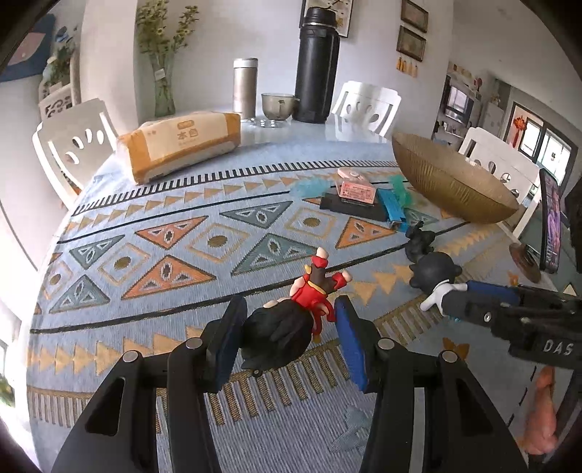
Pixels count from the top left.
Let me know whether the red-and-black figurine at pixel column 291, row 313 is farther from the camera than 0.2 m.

no

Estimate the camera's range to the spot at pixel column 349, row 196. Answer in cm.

24.4 cm, roughly.

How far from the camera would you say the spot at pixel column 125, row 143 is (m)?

That's 0.217 m.

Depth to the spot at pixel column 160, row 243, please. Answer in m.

Looks like 0.192 m.

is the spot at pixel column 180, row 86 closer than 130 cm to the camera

yes

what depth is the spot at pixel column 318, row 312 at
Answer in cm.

That's 10.9 cm.

